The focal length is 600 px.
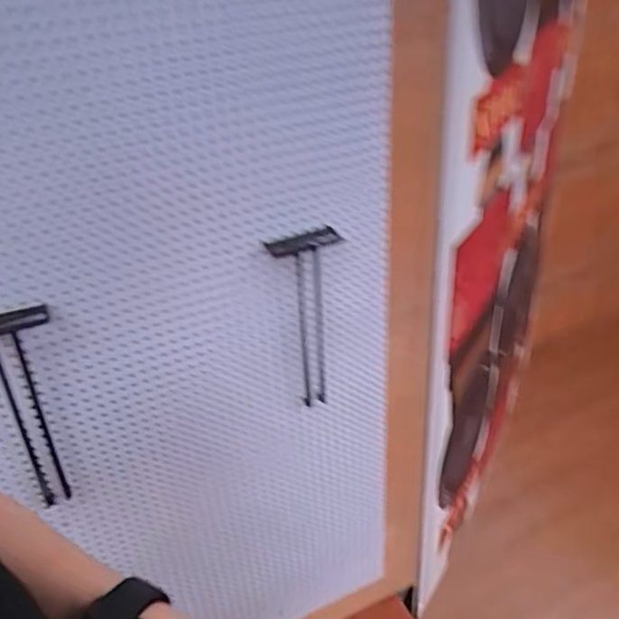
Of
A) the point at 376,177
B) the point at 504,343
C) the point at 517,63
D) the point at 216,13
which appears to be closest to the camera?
the point at 216,13

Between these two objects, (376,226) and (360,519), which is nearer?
(376,226)

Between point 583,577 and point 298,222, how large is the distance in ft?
4.624

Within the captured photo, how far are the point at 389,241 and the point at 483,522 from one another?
3.862 ft

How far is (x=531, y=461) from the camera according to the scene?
2017mm

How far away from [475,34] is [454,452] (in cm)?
88.0

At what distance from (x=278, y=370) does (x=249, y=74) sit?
17.06 inches

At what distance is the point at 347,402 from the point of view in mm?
1029

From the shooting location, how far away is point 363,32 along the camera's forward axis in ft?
2.421

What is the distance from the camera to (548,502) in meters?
1.887

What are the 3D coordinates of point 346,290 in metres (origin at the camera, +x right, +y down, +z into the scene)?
(0.058, -0.030, 0.925)

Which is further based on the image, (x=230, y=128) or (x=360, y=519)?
(x=360, y=519)

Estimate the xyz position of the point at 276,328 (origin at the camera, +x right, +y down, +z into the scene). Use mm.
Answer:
(-49, 29, 896)

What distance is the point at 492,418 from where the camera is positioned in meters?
1.650

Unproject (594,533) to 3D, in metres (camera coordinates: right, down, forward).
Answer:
(0.852, 0.671, 1.801)

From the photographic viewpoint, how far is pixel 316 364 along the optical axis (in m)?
0.963

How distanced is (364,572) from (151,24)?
112.8cm

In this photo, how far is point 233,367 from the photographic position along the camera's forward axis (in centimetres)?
89.7

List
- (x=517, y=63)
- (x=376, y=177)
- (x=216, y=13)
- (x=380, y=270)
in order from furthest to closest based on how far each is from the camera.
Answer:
1. (x=517, y=63)
2. (x=380, y=270)
3. (x=376, y=177)
4. (x=216, y=13)

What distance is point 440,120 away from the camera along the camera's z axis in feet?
2.581

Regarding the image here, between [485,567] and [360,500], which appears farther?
[485,567]

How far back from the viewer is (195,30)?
0.648 meters

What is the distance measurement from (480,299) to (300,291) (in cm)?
49.8
